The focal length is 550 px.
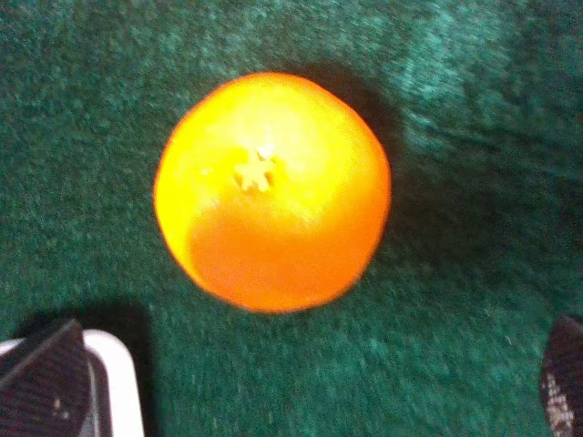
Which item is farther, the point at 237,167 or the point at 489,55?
the point at 489,55

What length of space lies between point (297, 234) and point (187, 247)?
33 mm

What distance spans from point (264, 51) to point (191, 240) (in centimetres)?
8.9

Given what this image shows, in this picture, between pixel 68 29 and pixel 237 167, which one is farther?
pixel 68 29

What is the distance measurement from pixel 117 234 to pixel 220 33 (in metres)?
0.09

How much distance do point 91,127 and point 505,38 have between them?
0.523 feet

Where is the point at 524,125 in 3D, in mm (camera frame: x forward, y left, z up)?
(202, -84, 33)

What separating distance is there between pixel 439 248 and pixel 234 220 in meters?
0.08

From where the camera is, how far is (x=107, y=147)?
0.703ft

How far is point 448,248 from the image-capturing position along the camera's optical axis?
0.20 meters

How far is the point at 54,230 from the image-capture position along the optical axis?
0.22 m

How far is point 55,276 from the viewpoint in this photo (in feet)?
0.71

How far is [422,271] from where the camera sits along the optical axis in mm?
201

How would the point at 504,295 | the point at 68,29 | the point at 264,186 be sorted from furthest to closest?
the point at 68,29 → the point at 504,295 → the point at 264,186

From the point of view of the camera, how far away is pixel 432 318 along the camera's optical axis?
20.0 cm

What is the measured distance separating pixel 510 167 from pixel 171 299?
0.13 m

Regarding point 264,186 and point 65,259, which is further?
point 65,259

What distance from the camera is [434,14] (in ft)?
0.69

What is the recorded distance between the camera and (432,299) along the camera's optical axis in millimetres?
200

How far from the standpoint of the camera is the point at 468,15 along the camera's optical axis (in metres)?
0.21

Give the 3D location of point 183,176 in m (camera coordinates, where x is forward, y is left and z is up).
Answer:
(0.159, 0.031, 0.011)

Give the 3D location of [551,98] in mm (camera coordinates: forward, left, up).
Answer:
(202, -94, 42)

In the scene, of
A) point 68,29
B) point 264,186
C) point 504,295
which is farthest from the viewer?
point 68,29
